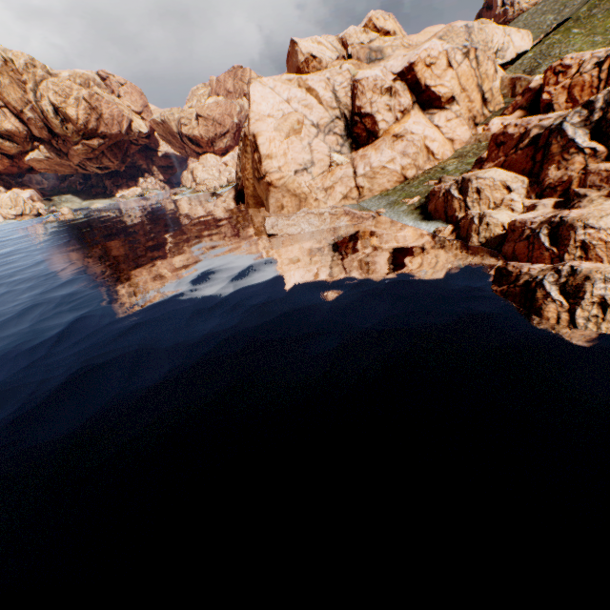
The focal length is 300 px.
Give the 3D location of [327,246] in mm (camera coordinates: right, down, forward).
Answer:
(2115, -5534, 28797)

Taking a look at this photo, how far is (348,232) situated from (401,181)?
724 inches

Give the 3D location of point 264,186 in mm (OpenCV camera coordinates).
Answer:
(-6508, -19064, 49000)

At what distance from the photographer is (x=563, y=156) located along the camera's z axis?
2228cm

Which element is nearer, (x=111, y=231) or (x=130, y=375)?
(x=130, y=375)

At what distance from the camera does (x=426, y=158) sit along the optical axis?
45969mm

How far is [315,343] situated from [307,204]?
34.8 m

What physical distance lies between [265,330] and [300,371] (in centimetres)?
425

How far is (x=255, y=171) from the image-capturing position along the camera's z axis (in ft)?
165

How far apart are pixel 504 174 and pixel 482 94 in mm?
38161

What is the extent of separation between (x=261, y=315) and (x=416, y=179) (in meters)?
35.6

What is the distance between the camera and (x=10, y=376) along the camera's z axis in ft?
52.2

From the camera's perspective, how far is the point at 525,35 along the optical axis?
217ft

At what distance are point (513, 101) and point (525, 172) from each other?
123ft

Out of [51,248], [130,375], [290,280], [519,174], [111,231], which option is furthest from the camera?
[111,231]

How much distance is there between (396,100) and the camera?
1919 inches

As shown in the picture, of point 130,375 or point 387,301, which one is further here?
point 387,301

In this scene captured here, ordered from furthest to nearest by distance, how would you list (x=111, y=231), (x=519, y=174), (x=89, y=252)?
(x=111, y=231) → (x=89, y=252) → (x=519, y=174)

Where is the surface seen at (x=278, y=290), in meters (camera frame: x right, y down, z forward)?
(-1.82, -1.03, 21.23)

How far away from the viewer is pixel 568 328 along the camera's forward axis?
13.3m

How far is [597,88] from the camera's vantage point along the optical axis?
3769 cm

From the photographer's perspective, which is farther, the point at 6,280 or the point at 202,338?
the point at 6,280

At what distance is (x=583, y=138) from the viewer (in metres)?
22.1
